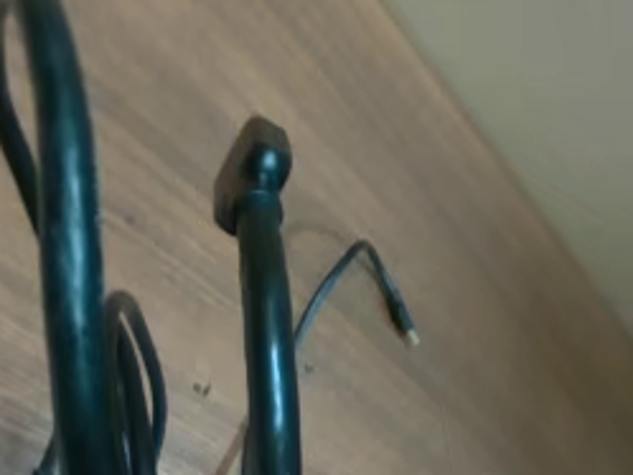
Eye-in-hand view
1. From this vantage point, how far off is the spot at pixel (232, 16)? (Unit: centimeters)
The spot at pixel (232, 16) has a depth from the camera of 47.6 cm.
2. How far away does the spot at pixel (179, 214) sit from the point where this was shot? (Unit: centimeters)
Judging by eye, the spot at pixel (179, 214) is 42.1 cm from the camera.
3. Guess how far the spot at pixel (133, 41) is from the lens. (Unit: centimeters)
Measured from the camera, the spot at pixel (133, 41) is 41.4 cm away.
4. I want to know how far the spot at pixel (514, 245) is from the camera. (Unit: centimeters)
Looking through the camera, the spot at pixel (514, 245) is about 72.1 cm away.
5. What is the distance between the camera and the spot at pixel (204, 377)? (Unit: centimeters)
The camera is separated from the spot at pixel (204, 377) by 41.8 cm.
